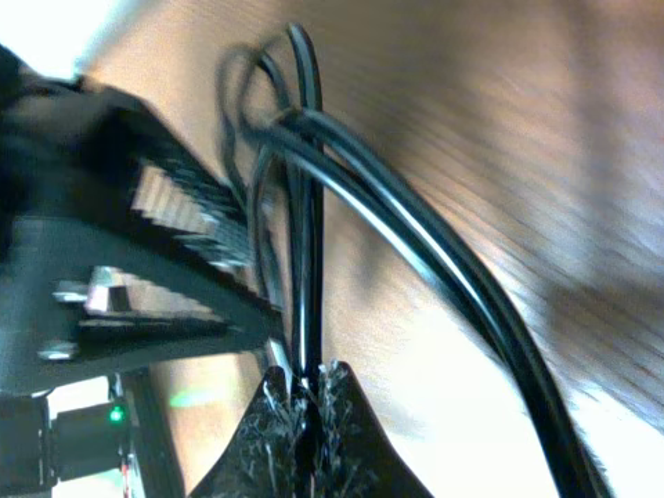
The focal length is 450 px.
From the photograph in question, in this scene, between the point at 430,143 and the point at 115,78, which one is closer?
the point at 430,143

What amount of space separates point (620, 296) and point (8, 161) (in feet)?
0.462

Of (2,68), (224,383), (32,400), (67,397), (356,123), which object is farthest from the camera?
(67,397)

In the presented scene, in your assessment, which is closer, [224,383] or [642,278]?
[642,278]

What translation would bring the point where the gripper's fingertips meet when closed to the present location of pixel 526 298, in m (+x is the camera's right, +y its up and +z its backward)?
(0.052, 0.023, -0.013)

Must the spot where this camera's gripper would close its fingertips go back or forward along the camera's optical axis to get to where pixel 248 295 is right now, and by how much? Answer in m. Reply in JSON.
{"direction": "forward", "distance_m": 0.041}

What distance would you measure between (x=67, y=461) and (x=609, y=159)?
0.459 meters

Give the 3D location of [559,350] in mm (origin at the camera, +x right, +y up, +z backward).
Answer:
(49, -22, -102)

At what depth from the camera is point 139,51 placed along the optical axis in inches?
17.96

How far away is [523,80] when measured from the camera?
0.348ft

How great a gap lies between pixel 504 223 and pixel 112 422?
425 millimetres

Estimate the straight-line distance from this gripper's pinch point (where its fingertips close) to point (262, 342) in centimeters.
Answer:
5.1

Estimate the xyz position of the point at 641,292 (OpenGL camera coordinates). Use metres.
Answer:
(0.058, -0.008, -0.088)

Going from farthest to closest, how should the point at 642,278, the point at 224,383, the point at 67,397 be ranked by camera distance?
the point at 67,397
the point at 224,383
the point at 642,278

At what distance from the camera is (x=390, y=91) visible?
0.143 meters

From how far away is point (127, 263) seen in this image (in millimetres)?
109

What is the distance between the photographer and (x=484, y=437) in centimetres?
11.8

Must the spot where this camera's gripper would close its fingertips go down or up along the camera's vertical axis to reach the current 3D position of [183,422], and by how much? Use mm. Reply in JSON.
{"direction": "down", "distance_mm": 107}

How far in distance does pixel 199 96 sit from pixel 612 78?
0.258 meters

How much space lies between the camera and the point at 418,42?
132 millimetres

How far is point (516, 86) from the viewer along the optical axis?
0.353ft

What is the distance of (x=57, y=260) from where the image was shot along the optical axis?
3.93 inches

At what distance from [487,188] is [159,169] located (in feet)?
0.377

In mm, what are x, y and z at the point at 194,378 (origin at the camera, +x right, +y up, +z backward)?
(-103, -96, -327)

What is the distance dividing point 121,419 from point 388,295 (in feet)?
1.233

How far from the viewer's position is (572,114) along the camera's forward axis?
0.098 metres
